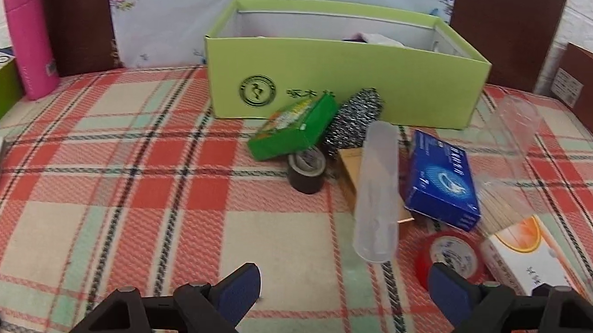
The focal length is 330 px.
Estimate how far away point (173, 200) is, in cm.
23.2
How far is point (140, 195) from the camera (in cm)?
22.9
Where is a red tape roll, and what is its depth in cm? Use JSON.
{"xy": [452, 255], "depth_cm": 21.2}
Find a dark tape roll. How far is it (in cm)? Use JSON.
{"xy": [307, 169], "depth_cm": 25.1}
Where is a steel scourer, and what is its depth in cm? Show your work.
Position in the image: (355, 121)
Edges: (336, 113), (365, 131)
Span in pixels = √((365 - 336)² + (131 - 113)²) = 34 px
Real span ≈ 3.0 cm
Distance = focal length × real span / span in pixels = 330 × 3.0 / 34 = 29.1 cm
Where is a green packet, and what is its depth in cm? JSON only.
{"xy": [295, 127], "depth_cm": 23.8}
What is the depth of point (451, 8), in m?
0.398
